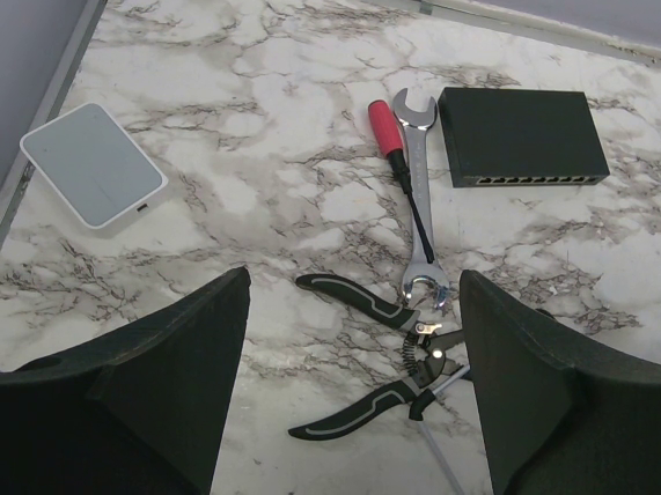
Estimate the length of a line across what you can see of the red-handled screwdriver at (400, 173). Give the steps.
Real size ≈ 16.4 cm
Edges: (376, 101), (430, 262)
Apparent size = sqrt((430 - 376)^2 + (262 - 101)^2) = 170 px
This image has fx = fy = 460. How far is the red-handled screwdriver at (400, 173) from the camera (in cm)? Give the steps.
Distance from the camera = focal length * real size / apparent size = 460 * 16.4 / 170 = 44.4 cm
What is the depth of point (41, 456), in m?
0.06
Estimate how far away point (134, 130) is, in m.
0.40
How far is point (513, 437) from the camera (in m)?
0.09
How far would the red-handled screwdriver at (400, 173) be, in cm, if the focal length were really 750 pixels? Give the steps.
Distance from the camera = focal length * real size / apparent size = 750 * 16.4 / 170 = 72.4 cm
